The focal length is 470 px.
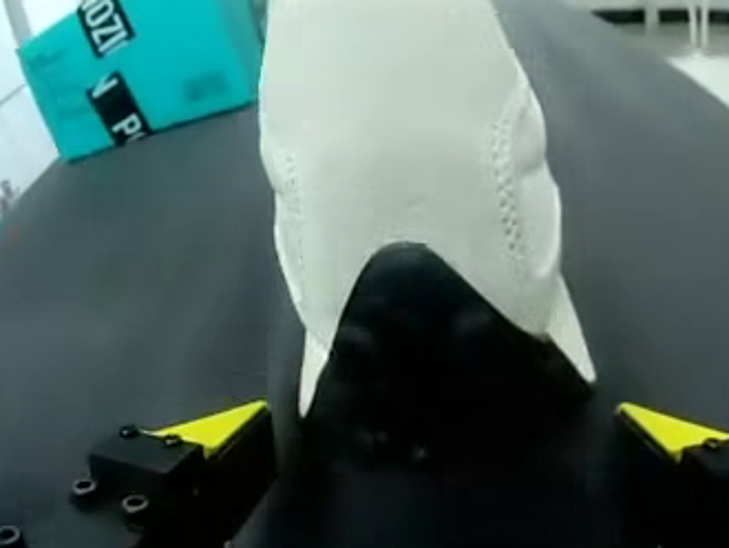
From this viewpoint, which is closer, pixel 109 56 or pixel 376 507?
pixel 376 507

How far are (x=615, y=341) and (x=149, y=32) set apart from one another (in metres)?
0.441

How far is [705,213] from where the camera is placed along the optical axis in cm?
16.6

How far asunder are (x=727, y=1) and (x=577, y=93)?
3.749 metres

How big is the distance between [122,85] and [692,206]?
0.488 metres

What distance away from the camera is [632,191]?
190mm

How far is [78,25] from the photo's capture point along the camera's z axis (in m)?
0.356

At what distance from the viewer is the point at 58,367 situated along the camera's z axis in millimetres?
205

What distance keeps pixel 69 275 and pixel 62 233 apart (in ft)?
0.269

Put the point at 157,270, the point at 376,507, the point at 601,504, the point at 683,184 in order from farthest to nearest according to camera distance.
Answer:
the point at 157,270, the point at 683,184, the point at 376,507, the point at 601,504

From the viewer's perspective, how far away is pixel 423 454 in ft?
0.427

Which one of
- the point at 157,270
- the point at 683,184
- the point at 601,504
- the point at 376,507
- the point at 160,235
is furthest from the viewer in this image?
the point at 160,235

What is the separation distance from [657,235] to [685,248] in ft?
0.046

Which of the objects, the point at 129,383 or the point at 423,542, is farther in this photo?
the point at 129,383

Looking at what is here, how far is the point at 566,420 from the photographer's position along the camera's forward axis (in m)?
0.125

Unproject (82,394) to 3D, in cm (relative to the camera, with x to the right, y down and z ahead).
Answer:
(-13.5, 5.8, 18.7)

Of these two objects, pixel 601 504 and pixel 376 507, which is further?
pixel 376 507

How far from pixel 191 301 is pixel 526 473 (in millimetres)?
167

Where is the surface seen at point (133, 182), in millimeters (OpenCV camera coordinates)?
(-199, -72, 357)

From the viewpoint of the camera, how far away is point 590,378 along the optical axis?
12.6 centimetres

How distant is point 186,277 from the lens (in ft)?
0.760

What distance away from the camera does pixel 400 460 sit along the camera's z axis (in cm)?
13.0

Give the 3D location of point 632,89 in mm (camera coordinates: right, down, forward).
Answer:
(183, -128, 267)
